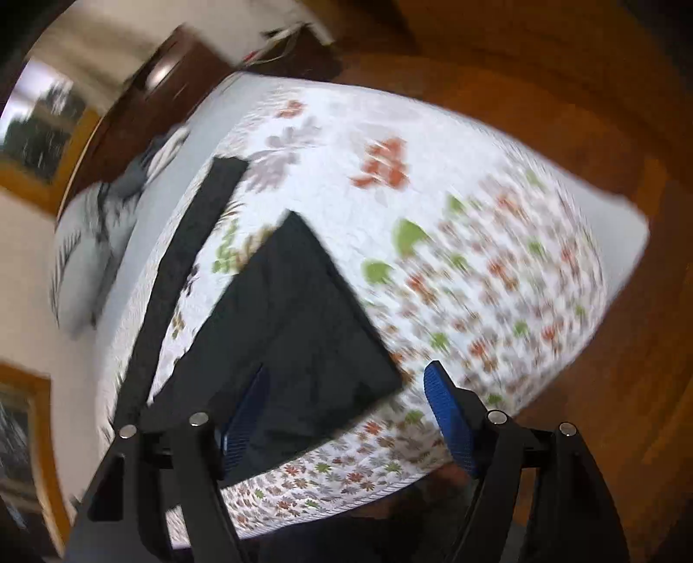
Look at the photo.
distance camera point [255, 450]
Use inches. Roughly is fine.
=> about 9in
Let me know whether point [550, 349] is farther from the camera than 3.2in. (yes/no)
=> yes
What's the spatial distance between point [140, 181] and point [497, 93] (inches)? Roughly is fine.
=> about 71in
Can you measure point [216, 183] to point [550, 349] (inches)? Roughly is fine.
=> about 23in
Distance of point [145, 132] from the lens (inches)? Roughly is fine.
=> about 45in
